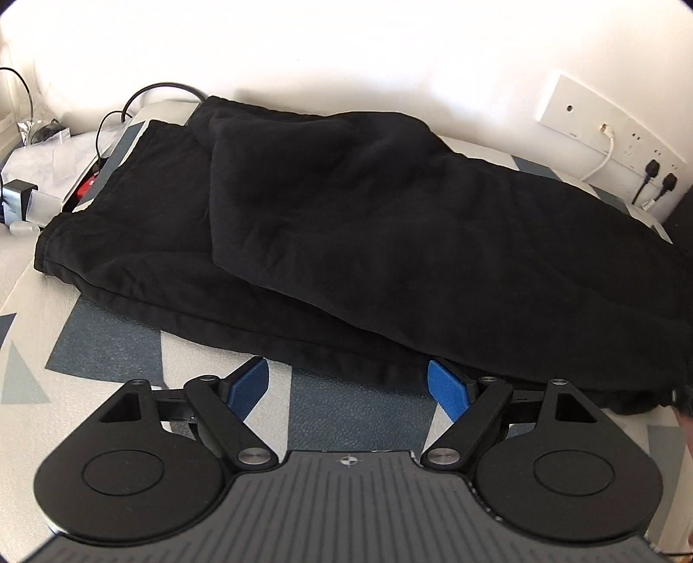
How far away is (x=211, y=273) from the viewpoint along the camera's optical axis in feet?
0.694

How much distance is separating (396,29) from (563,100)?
0.900 feet

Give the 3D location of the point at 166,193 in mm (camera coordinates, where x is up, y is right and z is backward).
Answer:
(89, -173, -267)

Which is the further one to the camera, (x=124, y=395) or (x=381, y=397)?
(x=381, y=397)

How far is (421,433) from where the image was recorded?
6.72 inches

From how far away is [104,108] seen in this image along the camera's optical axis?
1.137 ft

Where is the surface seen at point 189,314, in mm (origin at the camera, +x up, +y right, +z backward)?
(-18, -105, -196)

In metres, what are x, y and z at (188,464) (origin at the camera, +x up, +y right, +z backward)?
(-0.037, -0.033, -0.054)

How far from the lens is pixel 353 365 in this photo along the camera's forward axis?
0.188 meters

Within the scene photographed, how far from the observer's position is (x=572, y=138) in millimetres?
396

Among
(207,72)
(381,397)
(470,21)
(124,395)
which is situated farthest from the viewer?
(207,72)

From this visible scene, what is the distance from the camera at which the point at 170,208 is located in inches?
9.98

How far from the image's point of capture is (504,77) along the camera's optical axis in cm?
34.3

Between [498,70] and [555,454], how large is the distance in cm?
46.6

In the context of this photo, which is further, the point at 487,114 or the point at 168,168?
the point at 487,114

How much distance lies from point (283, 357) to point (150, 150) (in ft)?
1.034

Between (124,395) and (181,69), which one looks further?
(181,69)

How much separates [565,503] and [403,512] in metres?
0.031

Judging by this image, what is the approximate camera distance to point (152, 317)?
0.634ft

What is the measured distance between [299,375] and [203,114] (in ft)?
1.092

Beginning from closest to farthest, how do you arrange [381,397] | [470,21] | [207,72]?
[381,397], [470,21], [207,72]

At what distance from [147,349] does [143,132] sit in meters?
0.312

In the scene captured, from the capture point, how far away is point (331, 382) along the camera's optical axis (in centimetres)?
18.6
